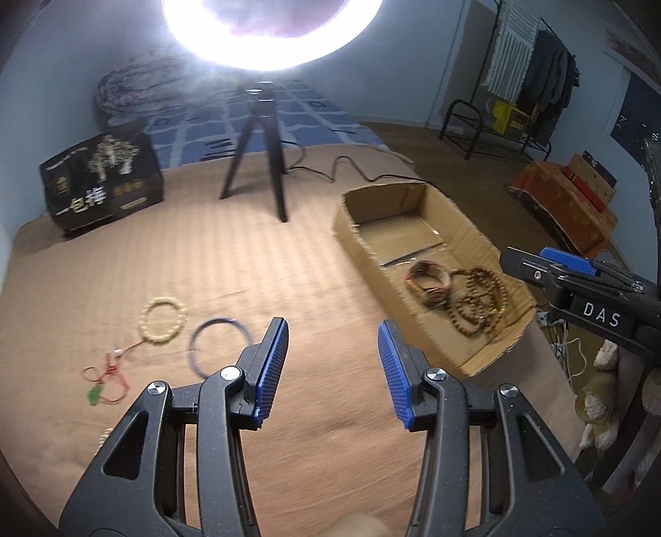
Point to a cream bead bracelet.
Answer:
(162, 321)

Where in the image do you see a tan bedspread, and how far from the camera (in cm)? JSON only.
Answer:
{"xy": [231, 264], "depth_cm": 30.0}

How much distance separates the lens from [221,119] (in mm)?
651

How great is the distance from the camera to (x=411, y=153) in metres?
1.389

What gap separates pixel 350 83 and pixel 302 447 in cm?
179.8

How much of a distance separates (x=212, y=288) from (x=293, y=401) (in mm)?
157

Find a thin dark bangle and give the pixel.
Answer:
[219, 347]

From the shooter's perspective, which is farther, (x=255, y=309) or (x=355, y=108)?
(x=355, y=108)

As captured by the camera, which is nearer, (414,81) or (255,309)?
(255,309)

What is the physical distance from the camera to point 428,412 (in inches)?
2.42

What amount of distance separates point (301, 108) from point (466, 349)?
86.5 cm

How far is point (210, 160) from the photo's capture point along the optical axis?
0.444 metres

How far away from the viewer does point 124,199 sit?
30.7 cm

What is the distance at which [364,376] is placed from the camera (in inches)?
9.15

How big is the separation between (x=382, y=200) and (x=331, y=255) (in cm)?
11.3

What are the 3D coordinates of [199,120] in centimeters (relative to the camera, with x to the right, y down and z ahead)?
(-42.1, -44.9, 64.5)

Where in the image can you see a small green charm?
[94,394]

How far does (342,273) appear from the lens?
1.028 feet

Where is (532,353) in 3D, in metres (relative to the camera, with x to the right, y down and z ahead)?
(0.290, 0.134, 0.263)

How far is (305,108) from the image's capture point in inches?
31.10

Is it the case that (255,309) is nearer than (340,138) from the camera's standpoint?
Yes
